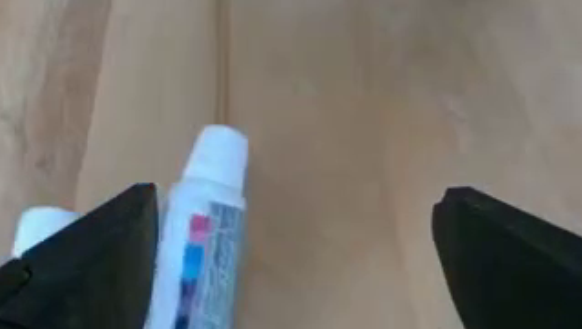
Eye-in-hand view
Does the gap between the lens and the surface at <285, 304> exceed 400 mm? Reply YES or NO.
NO
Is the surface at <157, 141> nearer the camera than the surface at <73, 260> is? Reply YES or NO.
NO
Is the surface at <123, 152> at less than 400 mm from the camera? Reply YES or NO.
YES
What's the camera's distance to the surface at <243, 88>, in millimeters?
191 mm
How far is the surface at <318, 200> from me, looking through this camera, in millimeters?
166 mm
